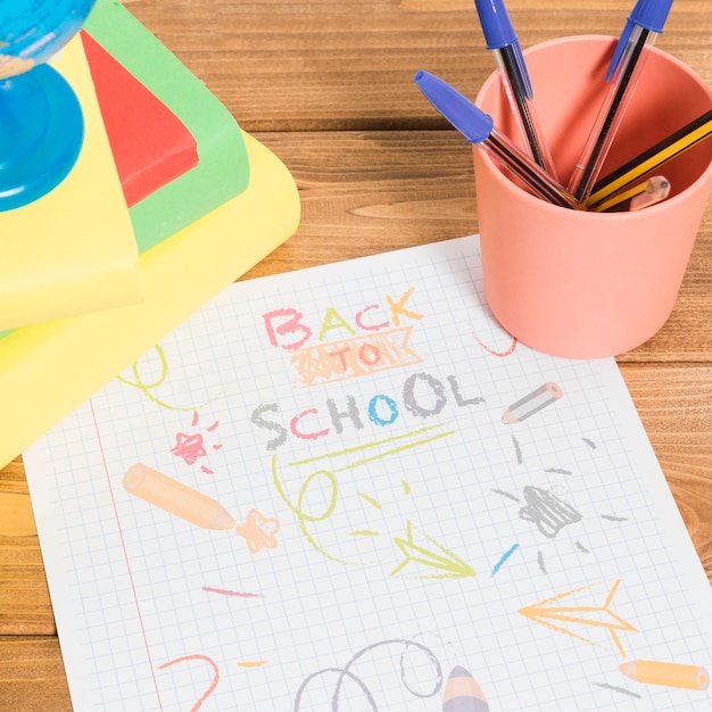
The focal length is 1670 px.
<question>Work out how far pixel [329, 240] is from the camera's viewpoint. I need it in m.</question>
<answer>Somewhere near 0.611 m.</answer>
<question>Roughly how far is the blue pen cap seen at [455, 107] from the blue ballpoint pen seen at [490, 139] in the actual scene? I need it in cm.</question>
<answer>Looks like 1.7 cm.</answer>
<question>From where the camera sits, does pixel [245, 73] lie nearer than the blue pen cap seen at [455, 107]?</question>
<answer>no</answer>
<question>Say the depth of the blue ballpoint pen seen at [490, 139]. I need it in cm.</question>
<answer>Maybe 51.6 cm.</answer>
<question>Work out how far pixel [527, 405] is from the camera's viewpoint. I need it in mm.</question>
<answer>Its depth is about 569 mm.</answer>
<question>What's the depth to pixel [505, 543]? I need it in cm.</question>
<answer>It's about 54.4 cm away.</answer>
